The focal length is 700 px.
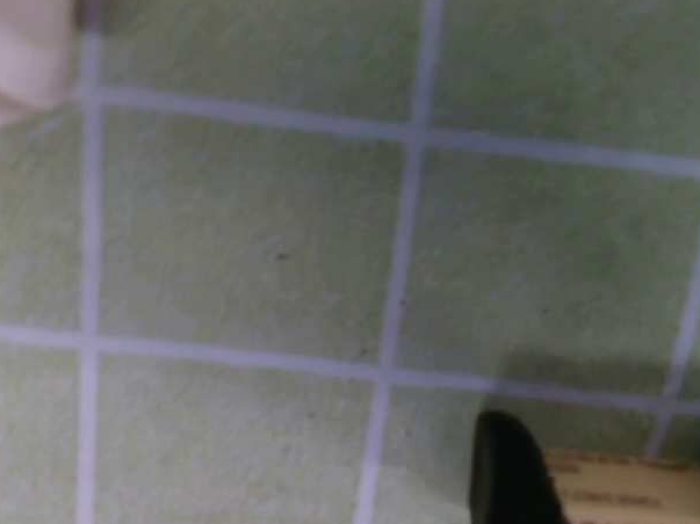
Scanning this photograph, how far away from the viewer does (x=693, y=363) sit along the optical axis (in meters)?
0.130

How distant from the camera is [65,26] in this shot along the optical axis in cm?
10.6

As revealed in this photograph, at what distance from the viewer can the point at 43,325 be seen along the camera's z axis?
12.4 cm

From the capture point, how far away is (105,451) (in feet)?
0.427

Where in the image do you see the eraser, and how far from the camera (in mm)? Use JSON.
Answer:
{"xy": [632, 495], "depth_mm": 120}

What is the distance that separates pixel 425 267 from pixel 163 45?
0.057 m

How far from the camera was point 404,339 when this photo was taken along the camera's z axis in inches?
5.00

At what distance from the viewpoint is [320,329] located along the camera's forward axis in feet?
0.414

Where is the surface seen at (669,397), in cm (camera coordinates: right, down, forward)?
(5.9, 2.5, 13.2)

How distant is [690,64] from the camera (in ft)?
0.386

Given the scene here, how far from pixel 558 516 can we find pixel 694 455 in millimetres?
63

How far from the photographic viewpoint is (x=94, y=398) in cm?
12.7

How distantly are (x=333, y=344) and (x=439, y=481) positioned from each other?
3.4 centimetres

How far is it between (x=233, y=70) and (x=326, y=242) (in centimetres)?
3.2

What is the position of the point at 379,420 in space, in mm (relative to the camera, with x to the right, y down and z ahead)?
(5, 30, 131)
